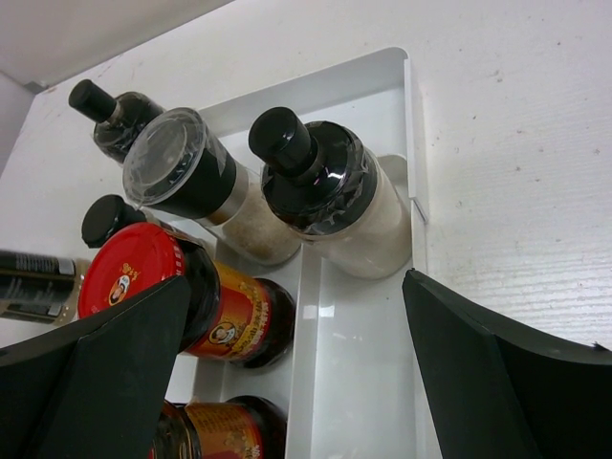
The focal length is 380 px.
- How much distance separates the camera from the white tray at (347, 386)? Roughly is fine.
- 251 mm
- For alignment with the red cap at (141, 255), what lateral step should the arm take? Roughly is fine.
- 76 mm to the left
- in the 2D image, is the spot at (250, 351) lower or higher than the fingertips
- lower
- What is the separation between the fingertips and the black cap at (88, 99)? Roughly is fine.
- 233 mm
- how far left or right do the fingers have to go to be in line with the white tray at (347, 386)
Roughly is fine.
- 32 mm to the right
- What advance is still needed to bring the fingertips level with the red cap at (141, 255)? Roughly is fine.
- 29 mm
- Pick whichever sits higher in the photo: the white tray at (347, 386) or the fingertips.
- the fingertips
